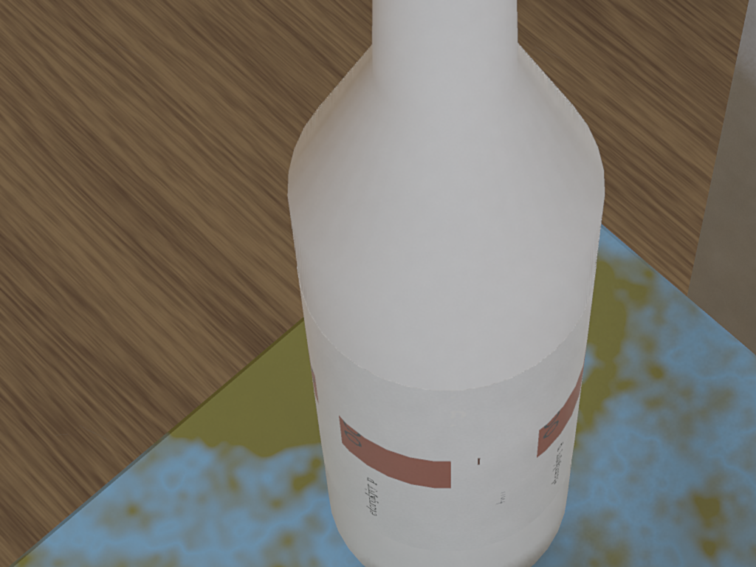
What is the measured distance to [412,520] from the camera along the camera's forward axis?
59.7 centimetres

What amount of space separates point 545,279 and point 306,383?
212 millimetres

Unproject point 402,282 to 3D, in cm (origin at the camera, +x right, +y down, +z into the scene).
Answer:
(0.6, 0.0, 48.0)

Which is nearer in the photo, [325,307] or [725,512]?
[325,307]

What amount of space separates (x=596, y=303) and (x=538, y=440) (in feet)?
0.454

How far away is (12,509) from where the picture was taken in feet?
5.033

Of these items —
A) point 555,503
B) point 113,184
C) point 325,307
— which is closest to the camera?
point 325,307

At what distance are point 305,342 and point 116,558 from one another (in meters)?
0.095

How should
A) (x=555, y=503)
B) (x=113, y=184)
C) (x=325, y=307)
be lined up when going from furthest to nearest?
1. (x=113, y=184)
2. (x=555, y=503)
3. (x=325, y=307)

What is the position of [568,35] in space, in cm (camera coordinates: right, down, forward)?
(15.5, -20.2, 171.5)

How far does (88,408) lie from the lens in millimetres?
1571

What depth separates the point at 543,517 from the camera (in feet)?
2.050

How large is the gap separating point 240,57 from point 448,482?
3.865 feet

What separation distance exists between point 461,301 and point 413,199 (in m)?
0.030

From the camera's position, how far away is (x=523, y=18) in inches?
67.92

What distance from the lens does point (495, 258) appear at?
0.476 metres

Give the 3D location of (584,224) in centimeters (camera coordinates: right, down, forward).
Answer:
(4.8, -1.4, 49.1)

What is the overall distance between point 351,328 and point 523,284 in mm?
47

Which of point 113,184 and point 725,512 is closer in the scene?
point 725,512

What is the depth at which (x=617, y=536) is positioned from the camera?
658mm

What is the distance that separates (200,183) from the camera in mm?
1660

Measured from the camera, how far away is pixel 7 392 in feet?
5.181

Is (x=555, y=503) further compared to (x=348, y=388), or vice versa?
(x=555, y=503)
